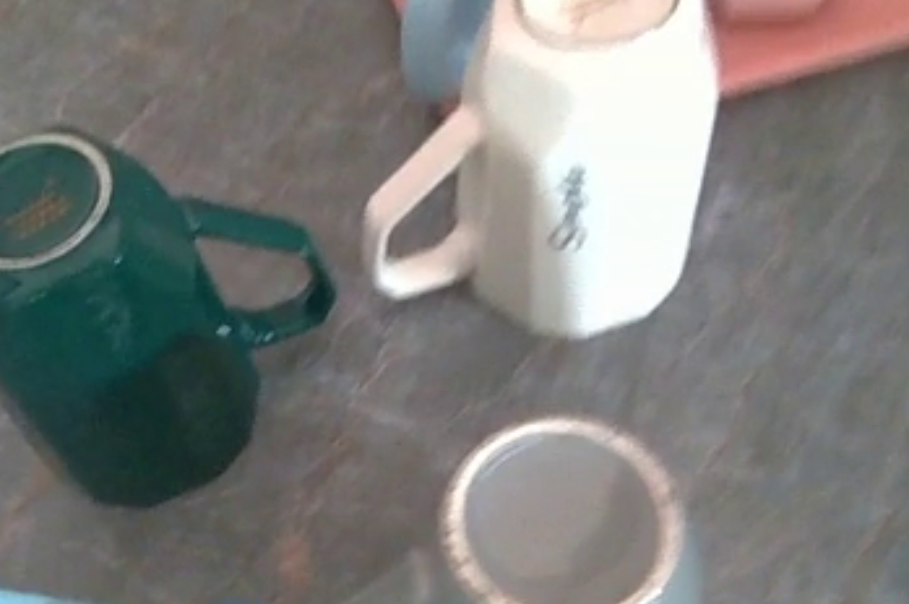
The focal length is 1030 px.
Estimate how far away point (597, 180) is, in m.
0.302
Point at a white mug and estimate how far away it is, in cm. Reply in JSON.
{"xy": [597, 118], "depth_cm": 28.6}
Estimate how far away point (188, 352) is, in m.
0.310
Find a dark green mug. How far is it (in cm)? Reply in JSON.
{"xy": [87, 313], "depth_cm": 27.5}
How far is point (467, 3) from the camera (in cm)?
37.4
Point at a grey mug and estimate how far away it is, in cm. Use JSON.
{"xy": [571, 589], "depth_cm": 22.2}
